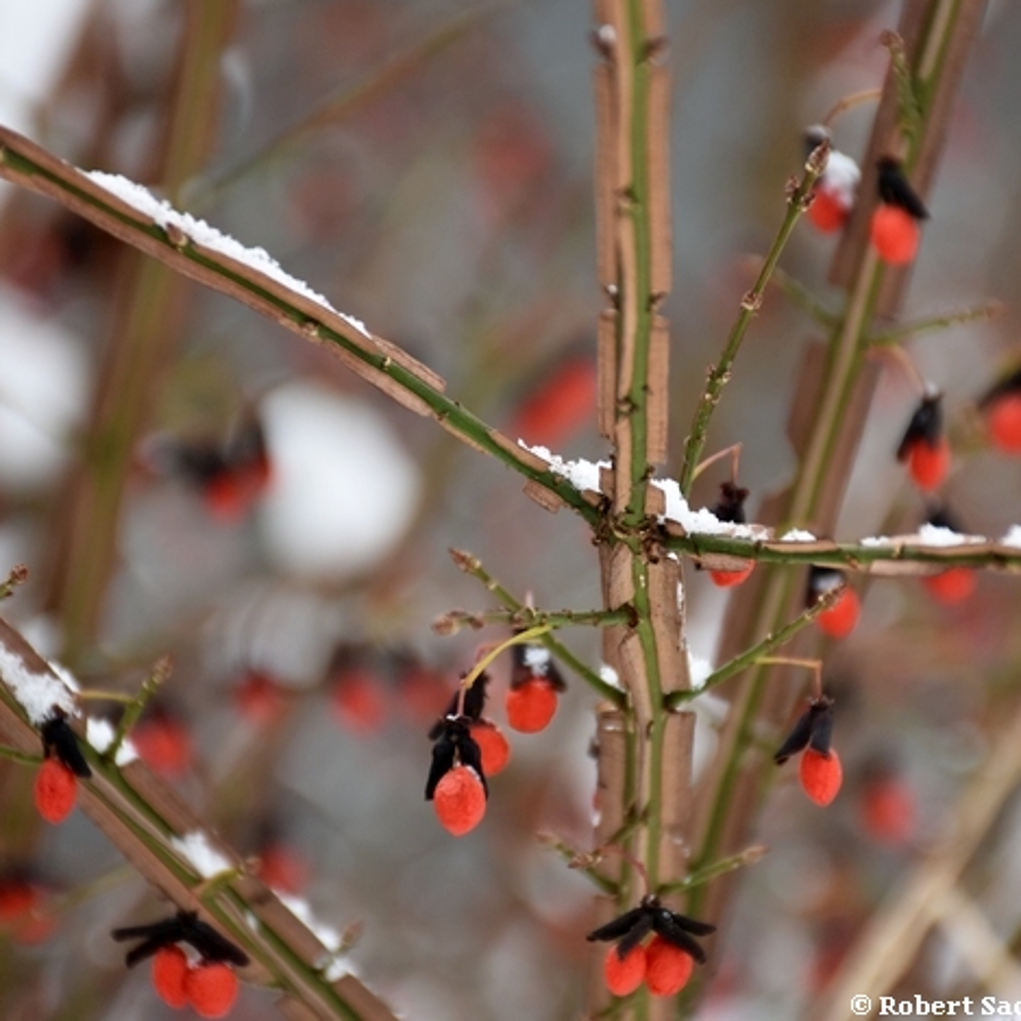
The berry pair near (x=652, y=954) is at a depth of 26 centimetres.
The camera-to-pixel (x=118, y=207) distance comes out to 24 centimetres.
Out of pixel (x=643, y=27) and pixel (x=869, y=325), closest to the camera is pixel (x=643, y=27).
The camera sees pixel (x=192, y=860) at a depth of 27 centimetres.
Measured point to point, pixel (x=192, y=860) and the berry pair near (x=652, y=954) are 6 centimetres apart.
